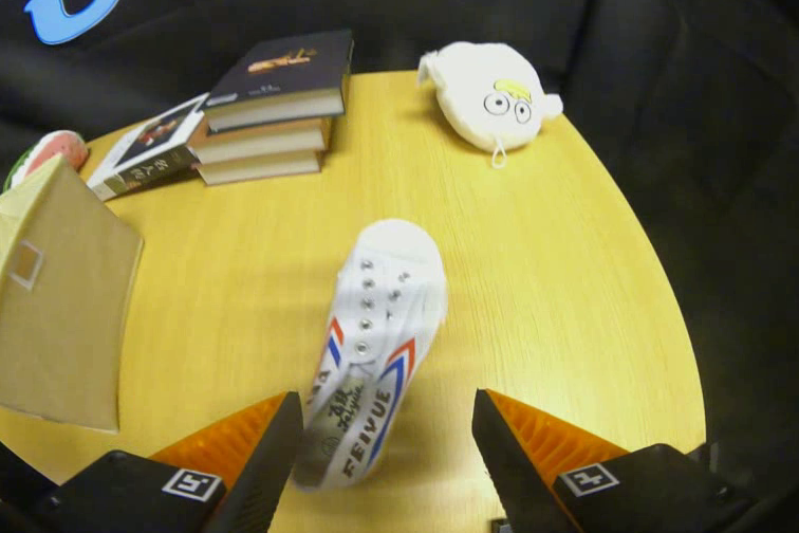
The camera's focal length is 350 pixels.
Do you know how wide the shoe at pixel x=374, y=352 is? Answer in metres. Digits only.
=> 0.069
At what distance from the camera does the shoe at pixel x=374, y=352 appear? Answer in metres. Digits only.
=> 0.234
